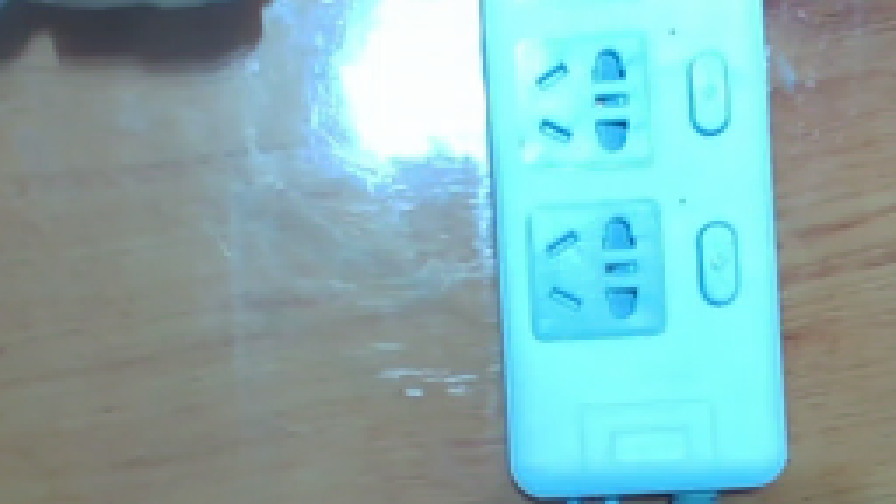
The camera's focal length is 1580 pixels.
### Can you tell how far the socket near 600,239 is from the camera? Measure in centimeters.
Its depth is about 39.3 cm.

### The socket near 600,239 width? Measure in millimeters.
It measures about 32 mm.

